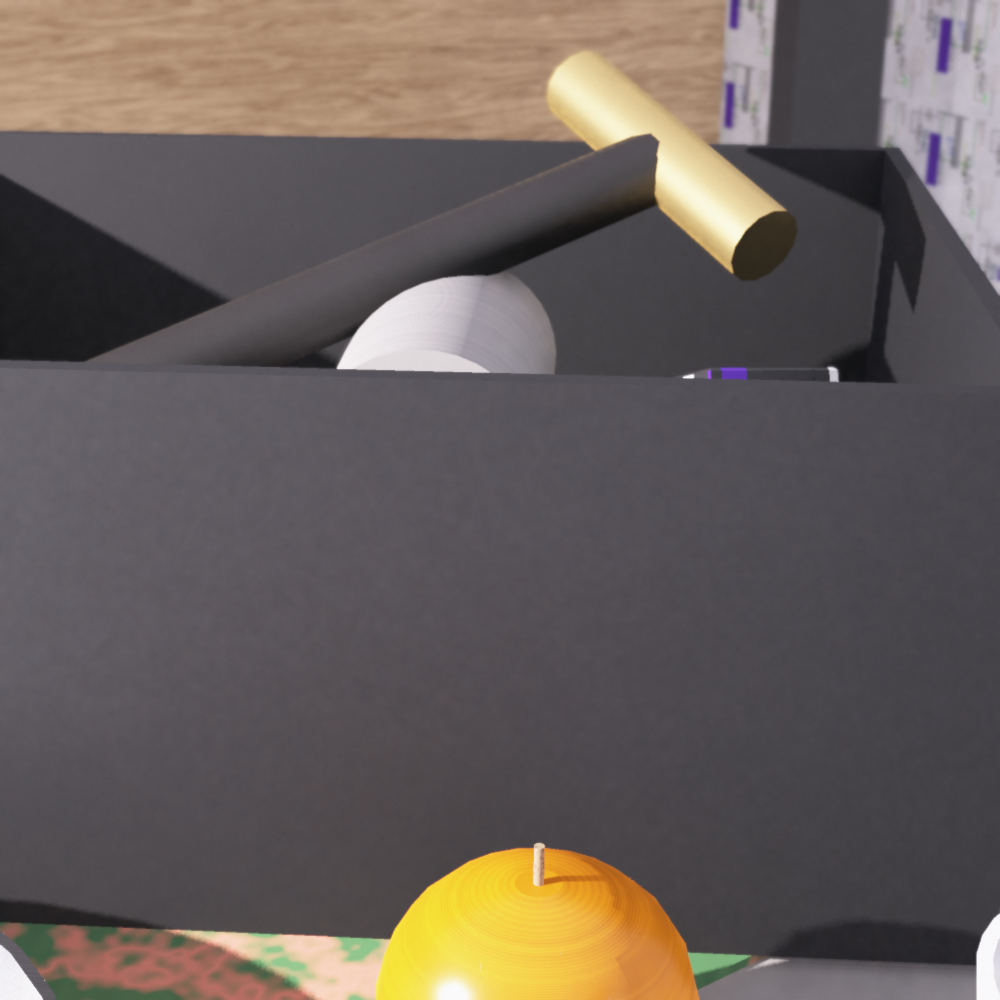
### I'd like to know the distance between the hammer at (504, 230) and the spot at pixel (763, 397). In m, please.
Around 0.162 metres, point to point.

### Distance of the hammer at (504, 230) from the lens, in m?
Roughly 0.588 metres from the viewpoint.

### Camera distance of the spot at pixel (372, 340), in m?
Roughly 0.533 metres.

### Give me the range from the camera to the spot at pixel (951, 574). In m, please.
About 0.467 metres from the camera.

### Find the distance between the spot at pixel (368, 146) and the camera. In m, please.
The depth is 0.731 metres.

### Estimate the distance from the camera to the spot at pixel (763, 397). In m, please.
About 0.452 metres from the camera.

